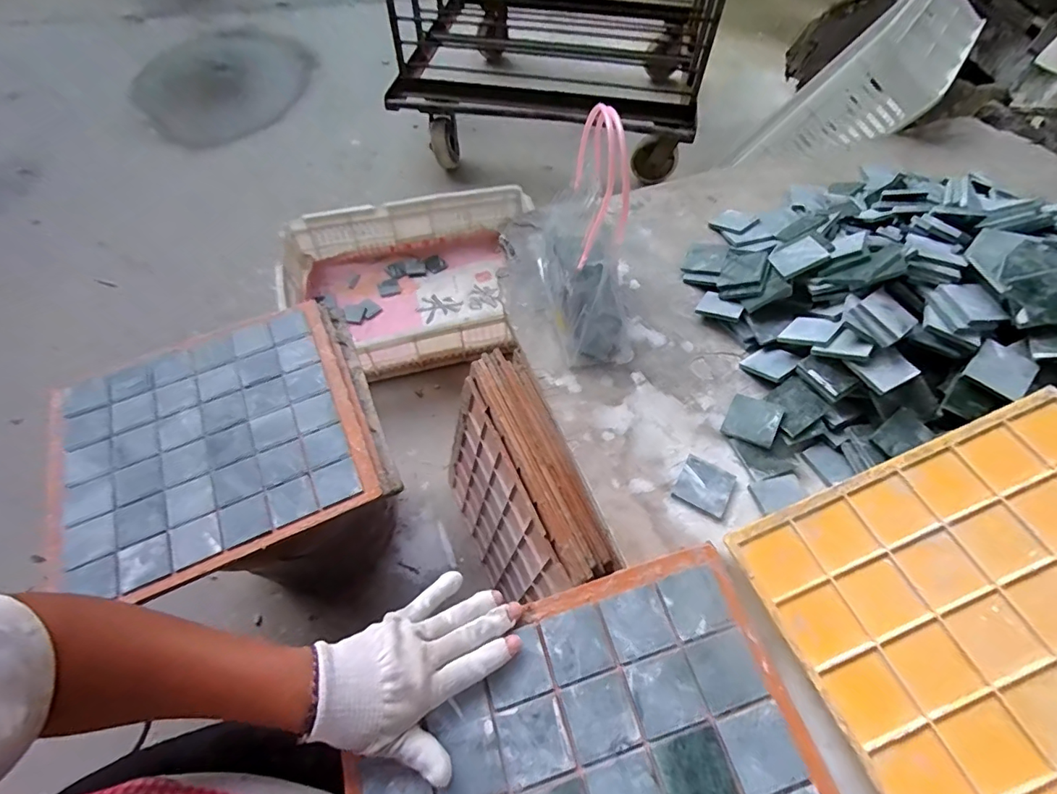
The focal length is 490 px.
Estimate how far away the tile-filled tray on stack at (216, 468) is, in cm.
58.8
